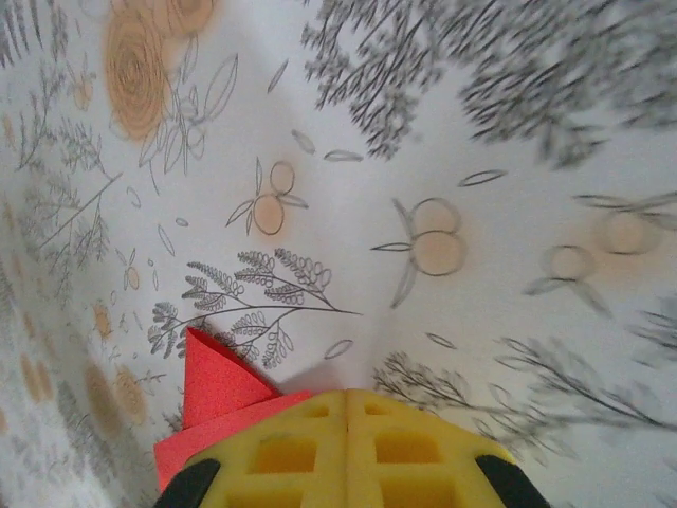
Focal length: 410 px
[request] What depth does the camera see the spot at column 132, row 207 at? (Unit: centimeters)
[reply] 15.5 cm.
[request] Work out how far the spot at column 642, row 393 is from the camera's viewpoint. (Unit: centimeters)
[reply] 6.2 cm.
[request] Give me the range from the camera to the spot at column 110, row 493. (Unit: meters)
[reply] 0.240 m.
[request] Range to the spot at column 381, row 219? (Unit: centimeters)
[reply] 8.6 cm.
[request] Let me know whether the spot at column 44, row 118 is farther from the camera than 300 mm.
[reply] No.
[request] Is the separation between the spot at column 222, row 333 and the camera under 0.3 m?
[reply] Yes.
